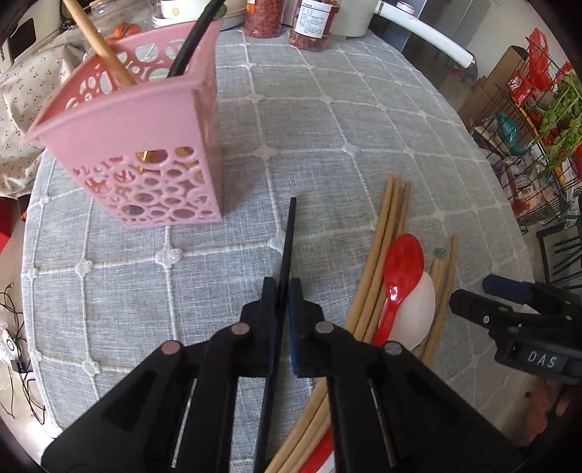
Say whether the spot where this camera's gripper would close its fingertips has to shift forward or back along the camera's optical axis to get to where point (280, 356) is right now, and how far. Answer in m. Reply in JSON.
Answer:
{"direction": "back", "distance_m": 0.020}

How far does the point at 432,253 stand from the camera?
0.15 metres

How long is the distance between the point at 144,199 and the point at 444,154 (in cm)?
28.8

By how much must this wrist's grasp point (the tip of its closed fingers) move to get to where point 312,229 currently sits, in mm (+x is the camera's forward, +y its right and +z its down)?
(12, 20, -35)

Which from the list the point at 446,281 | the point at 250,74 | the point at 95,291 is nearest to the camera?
the point at 95,291

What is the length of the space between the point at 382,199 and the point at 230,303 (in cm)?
13.2

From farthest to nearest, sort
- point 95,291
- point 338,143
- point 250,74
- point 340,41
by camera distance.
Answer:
point 340,41, point 250,74, point 338,143, point 95,291

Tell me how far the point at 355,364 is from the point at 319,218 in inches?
3.94

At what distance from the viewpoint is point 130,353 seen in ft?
0.32

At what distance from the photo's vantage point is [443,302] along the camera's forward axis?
0.425ft

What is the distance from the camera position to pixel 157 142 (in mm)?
66

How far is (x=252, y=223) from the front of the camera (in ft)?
0.45

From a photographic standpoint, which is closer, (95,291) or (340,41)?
(95,291)

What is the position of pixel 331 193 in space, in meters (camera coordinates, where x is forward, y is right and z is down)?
(0.154, 0.035, -0.025)

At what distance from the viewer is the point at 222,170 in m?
0.15

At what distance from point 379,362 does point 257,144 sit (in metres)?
0.16

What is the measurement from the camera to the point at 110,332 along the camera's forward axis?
98 millimetres

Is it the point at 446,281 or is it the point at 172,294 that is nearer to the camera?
the point at 172,294

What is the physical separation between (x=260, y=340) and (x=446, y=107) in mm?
406

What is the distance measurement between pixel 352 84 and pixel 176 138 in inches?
9.53

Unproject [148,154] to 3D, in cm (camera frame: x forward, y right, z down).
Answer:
(7.2, -5.1, -2.9)

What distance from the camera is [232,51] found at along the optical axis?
216mm

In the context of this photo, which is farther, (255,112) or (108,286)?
(255,112)

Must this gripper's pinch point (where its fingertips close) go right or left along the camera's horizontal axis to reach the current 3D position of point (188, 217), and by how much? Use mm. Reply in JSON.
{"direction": "left", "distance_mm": 55}

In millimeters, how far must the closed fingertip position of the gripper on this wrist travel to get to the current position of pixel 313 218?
49

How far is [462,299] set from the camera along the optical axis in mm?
112

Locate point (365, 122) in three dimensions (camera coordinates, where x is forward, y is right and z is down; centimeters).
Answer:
(19.3, 8.4, -10.6)
